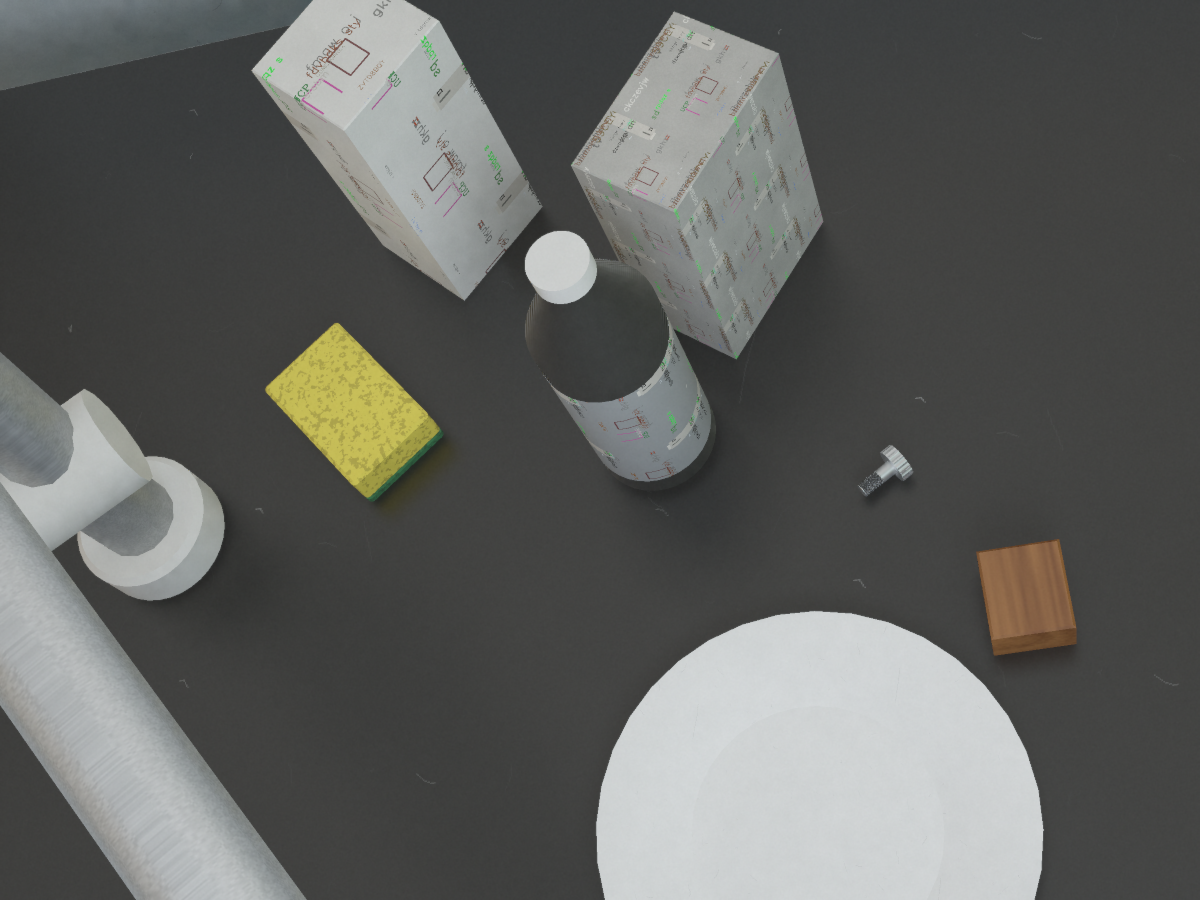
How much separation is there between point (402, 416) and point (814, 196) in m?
0.257

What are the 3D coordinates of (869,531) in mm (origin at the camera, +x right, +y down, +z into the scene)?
(141, 43, 916)

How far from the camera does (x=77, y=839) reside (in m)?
0.962

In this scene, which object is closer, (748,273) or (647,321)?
(647,321)

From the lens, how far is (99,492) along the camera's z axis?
35.44 inches

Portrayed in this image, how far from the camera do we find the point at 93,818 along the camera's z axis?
0.593 m

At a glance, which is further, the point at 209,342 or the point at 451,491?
the point at 209,342

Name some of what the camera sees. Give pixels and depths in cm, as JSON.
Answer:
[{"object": "sponge", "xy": [354, 412], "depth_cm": 98.4}]

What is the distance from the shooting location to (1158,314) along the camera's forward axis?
0.921 m

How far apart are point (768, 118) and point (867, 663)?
0.275m

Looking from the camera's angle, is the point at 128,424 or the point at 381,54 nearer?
the point at 381,54

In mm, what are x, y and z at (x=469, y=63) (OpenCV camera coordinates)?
(-81, -240, 1090)

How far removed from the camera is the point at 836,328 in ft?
3.161

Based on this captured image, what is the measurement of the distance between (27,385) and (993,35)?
0.566 meters

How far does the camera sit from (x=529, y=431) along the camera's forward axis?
3.236ft

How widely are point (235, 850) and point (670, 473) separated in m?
0.402

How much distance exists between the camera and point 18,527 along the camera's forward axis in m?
0.633

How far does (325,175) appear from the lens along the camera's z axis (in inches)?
42.75
